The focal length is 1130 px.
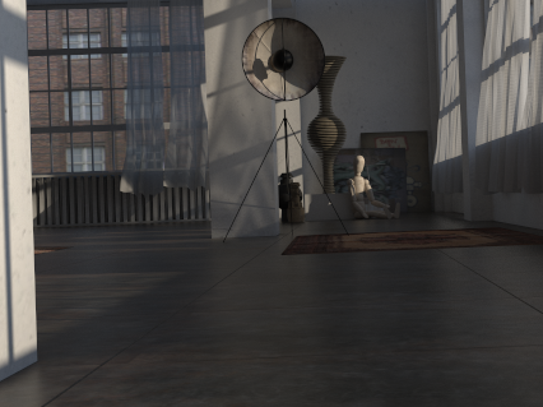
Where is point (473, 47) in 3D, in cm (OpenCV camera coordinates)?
(223, -173, 1233)

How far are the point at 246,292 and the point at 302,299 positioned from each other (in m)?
0.43

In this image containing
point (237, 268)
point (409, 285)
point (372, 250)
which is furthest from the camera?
point (372, 250)

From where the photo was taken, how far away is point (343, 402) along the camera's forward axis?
1963mm

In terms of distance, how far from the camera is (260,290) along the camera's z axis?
4413 mm

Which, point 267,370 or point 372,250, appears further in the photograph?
point 372,250

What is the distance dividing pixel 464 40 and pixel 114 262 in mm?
6520

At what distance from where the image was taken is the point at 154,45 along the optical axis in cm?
1924

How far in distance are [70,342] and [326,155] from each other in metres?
13.2

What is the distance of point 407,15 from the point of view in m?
19.2

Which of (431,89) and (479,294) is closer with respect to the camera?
(479,294)

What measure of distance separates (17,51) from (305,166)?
1670 cm

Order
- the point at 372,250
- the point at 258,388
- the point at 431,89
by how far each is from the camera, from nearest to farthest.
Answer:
1. the point at 258,388
2. the point at 372,250
3. the point at 431,89

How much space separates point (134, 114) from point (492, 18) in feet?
30.3

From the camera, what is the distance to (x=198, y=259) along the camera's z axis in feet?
22.5

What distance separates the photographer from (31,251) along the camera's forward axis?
106 inches

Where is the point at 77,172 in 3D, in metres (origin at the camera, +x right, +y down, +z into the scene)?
(-3.24, -0.52, 19.52)

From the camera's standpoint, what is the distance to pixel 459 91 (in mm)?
13041

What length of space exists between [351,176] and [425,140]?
142 centimetres

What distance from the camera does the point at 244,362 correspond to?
8.20 feet

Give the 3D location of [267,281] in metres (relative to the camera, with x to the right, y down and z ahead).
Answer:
(-0.01, 0.33, 4.86)

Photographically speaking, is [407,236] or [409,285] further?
[407,236]

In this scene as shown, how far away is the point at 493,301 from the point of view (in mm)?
3528
